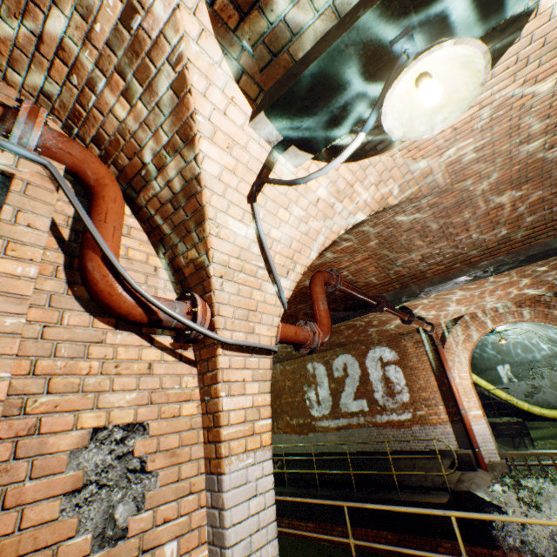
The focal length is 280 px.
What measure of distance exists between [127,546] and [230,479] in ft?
1.96

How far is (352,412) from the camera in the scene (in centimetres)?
1070

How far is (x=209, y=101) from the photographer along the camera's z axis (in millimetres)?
1702

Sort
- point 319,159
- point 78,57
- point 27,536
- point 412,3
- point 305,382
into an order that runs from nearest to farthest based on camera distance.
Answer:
1. point 27,536
2. point 412,3
3. point 78,57
4. point 319,159
5. point 305,382

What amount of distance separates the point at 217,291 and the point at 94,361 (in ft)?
2.80

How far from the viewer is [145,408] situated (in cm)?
176

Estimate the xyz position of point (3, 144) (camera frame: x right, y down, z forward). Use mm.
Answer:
(-1473, -721, 1494)

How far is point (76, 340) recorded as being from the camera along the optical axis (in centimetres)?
161

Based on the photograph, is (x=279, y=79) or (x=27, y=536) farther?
(x=279, y=79)

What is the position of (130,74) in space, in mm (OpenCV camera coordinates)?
(-888, -1222, 1667)

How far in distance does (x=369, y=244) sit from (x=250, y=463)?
145 inches

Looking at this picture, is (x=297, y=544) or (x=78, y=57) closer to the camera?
(x=78, y=57)

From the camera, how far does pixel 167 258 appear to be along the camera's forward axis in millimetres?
2262

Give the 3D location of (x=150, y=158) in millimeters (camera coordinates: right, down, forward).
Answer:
(-898, -837, 1947)

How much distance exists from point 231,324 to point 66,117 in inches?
72.9

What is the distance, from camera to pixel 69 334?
1.59 meters

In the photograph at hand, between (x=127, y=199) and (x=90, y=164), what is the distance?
37cm

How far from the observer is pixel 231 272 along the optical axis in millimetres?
2158

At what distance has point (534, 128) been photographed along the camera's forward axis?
9.37ft

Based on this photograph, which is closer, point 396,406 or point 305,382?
point 396,406

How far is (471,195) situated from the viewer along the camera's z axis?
12.3 feet

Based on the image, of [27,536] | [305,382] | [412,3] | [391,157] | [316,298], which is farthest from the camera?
[305,382]

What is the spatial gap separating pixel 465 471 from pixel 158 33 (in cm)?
1079
